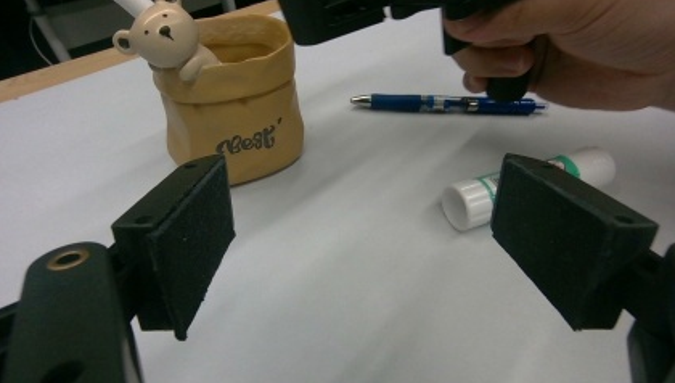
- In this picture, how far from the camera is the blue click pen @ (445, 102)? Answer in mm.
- 265 mm
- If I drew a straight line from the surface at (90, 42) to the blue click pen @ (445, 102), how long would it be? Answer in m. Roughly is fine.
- 1.63 m
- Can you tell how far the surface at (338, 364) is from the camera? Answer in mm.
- 143 mm
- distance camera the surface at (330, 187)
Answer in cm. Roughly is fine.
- 22 cm
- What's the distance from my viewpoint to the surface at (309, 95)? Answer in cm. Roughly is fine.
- 29 cm
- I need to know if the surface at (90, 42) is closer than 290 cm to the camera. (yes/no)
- yes
